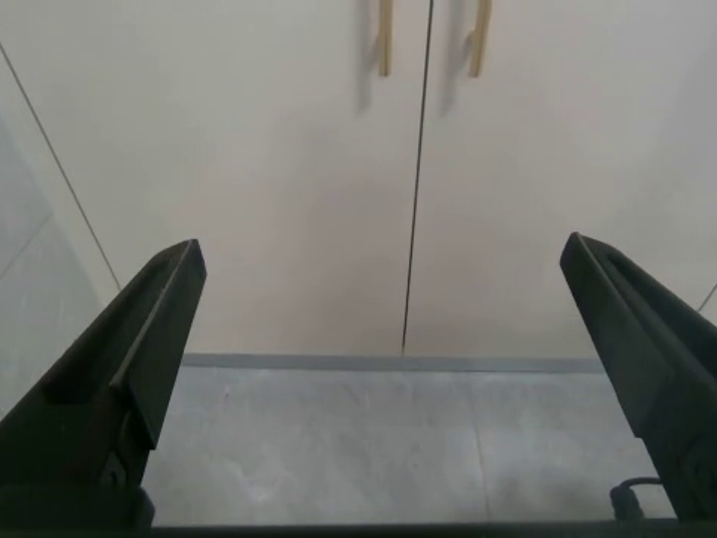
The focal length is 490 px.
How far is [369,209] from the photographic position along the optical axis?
505mm

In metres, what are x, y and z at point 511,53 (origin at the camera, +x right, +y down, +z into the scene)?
(0.125, -0.176, 0.399)

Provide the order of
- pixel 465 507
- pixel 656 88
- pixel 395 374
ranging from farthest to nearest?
pixel 395 374 > pixel 465 507 > pixel 656 88

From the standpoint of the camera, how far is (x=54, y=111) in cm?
43.5

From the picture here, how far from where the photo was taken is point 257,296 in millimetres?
592

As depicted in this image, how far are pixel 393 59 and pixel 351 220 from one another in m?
0.169

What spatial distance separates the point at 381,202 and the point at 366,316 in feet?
0.573

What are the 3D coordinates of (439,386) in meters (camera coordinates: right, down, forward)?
(0.127, 0.182, 0.761)

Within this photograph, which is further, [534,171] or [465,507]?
[465,507]

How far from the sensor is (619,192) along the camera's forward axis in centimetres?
49.5

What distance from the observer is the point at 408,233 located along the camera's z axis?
0.527 m

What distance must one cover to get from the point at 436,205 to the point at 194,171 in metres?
0.244

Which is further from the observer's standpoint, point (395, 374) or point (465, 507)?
point (395, 374)

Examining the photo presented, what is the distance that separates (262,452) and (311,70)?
52.2 centimetres

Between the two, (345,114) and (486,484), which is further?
(486,484)

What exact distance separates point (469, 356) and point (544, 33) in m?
0.420

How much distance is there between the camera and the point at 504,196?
19.52 inches

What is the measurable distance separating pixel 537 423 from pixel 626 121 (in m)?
0.458

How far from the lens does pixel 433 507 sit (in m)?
0.640

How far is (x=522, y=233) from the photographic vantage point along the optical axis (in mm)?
530

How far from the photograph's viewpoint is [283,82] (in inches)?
16.33

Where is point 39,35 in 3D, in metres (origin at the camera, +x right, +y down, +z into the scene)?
(-0.261, -0.191, 0.391)

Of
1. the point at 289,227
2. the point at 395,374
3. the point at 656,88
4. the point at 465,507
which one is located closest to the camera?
the point at 656,88
